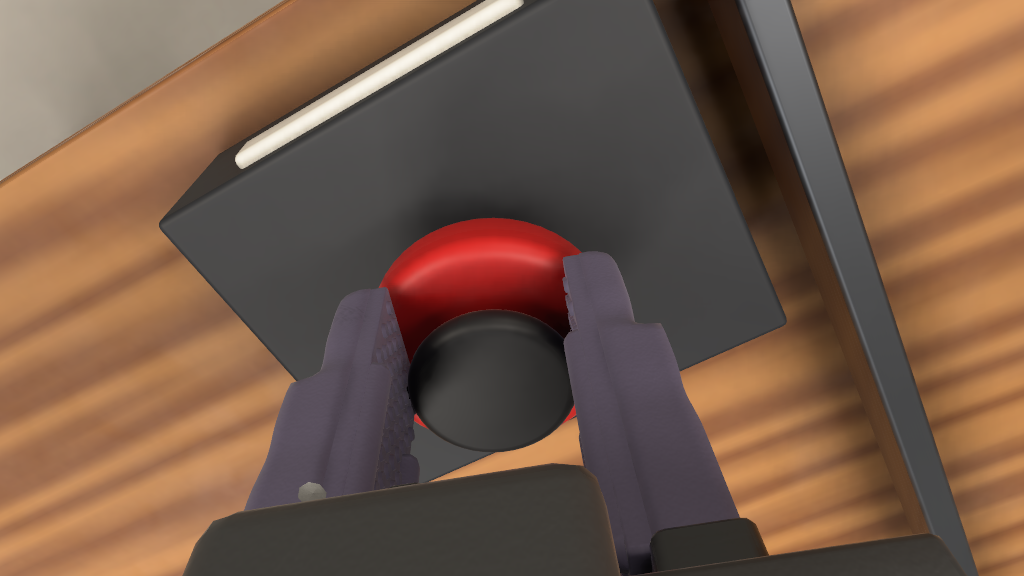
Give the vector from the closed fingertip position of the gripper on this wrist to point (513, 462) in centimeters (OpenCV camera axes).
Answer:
(0.6, 6.2, 13.5)

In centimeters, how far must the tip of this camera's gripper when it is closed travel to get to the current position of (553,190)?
4.2

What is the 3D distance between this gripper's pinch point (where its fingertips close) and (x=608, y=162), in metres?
0.052

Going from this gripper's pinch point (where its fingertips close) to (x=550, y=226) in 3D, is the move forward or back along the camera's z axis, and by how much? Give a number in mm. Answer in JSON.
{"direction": "forward", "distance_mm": 27}

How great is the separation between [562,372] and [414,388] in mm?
31

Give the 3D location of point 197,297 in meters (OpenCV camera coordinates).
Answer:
(-0.107, 0.003, 0.249)

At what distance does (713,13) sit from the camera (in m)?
0.205

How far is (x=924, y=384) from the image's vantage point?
0.922 ft

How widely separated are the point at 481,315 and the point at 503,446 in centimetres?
3.3

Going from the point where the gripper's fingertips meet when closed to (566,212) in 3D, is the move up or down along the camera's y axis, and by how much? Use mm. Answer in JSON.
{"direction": "up", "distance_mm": 27}

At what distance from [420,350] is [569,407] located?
0.034m

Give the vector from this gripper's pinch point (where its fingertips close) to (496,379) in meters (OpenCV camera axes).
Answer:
(0.002, 0.011, -0.009)

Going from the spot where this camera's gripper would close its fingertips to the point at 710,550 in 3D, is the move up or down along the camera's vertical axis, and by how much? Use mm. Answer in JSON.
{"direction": "down", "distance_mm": 21}

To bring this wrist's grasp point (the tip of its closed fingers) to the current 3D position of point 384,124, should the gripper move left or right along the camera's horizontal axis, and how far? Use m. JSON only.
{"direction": "left", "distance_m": 0.024}

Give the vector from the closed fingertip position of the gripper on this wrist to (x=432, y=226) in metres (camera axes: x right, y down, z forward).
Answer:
(-0.014, -0.024, 0.026)

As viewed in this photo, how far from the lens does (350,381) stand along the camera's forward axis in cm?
12.4

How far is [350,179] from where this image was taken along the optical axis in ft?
0.579

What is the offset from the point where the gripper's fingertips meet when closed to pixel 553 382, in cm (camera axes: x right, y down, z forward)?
(1.4, 1.1, -0.8)

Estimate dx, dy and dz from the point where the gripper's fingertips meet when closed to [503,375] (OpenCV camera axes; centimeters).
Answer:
(0.4, 1.0, -0.9)

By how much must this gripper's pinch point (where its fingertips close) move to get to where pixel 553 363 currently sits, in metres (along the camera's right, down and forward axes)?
(0.014, 0.007, -0.010)
